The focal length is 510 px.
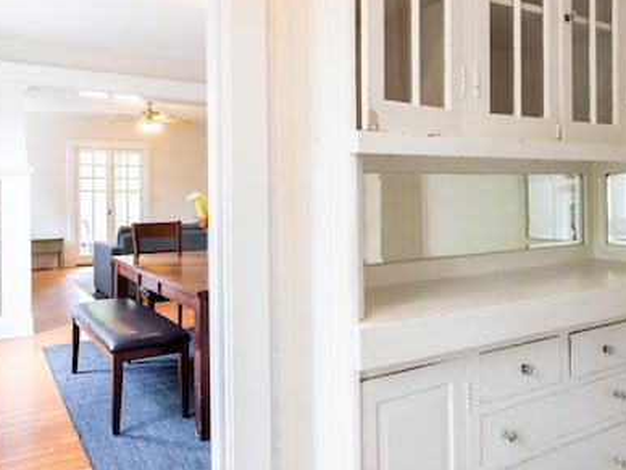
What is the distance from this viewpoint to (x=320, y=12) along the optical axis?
1.15 meters

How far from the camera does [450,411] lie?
1324 mm

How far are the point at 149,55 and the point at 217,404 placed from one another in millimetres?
4237

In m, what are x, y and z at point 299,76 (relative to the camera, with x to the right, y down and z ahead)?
(-0.03, -0.38, 1.21)

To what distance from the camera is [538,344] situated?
1.49 m

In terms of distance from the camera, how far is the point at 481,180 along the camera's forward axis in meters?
1.87

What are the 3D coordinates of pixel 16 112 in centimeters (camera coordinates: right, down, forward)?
(-244, -102, 410)

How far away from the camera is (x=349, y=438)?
1.17 m

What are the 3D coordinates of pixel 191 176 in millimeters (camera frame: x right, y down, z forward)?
(-2174, -1049, 9028)

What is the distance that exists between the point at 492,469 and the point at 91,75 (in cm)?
433

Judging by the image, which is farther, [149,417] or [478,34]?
[149,417]

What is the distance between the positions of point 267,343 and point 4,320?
12.7 feet

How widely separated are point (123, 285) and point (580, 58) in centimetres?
335

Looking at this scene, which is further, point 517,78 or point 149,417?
point 149,417

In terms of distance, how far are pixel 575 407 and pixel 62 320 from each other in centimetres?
450

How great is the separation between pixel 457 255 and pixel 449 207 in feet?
0.57

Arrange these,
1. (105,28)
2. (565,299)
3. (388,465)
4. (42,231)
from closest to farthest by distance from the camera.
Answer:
1. (388,465)
2. (565,299)
3. (105,28)
4. (42,231)

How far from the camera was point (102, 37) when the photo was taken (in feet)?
13.5

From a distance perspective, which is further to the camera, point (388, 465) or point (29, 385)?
point (29, 385)

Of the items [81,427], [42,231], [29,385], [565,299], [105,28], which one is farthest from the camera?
[42,231]

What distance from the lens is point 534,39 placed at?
1.46 m

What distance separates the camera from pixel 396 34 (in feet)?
3.90

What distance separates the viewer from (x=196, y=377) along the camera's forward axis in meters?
2.56
